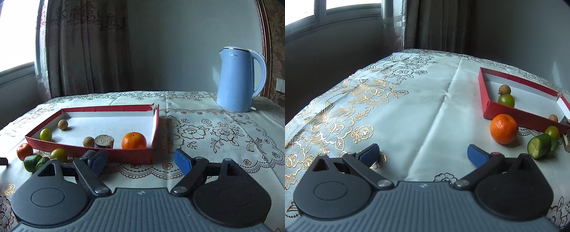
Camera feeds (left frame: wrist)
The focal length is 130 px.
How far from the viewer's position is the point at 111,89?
4.043 feet

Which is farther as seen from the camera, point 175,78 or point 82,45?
point 175,78

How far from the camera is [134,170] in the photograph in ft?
0.663

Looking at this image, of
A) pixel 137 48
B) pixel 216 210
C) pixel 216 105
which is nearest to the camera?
pixel 216 210

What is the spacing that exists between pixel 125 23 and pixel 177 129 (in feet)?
4.362

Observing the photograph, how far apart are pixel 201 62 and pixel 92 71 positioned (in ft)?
2.833

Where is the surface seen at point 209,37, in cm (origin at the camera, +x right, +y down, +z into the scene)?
(53.4, -62.7, 79.2)

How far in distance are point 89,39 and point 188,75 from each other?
0.851 metres

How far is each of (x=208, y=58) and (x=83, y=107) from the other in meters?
0.956

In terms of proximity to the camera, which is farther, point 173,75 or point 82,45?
point 173,75

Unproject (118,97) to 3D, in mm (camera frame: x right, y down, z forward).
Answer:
(-97, -95, 570)

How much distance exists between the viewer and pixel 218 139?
10.07 inches

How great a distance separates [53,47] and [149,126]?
0.824 m

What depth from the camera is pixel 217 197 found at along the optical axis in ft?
0.148

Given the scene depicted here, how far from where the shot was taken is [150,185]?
6.84 inches

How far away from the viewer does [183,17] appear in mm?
844

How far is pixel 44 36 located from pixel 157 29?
3.092 feet

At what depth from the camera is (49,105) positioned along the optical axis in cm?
56.0

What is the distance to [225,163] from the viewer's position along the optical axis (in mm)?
75

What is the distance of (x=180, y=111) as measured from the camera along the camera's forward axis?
406 millimetres

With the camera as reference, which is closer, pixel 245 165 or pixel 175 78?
pixel 245 165

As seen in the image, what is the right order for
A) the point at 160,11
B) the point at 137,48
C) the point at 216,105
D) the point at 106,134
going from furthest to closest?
the point at 137,48 → the point at 160,11 → the point at 216,105 → the point at 106,134

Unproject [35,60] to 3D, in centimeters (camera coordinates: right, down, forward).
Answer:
(-74.0, -41.1, 65.4)
